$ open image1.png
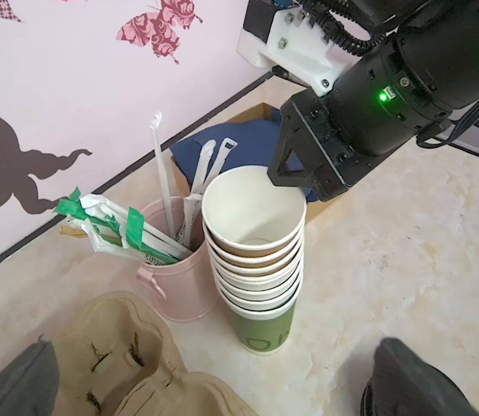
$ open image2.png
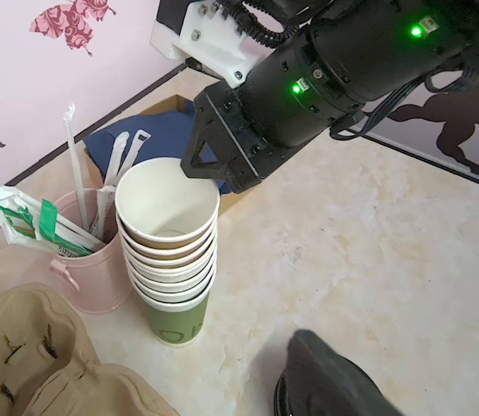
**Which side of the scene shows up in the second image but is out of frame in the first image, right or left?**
right

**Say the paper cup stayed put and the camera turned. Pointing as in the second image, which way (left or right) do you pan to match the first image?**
left

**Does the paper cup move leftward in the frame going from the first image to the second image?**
yes

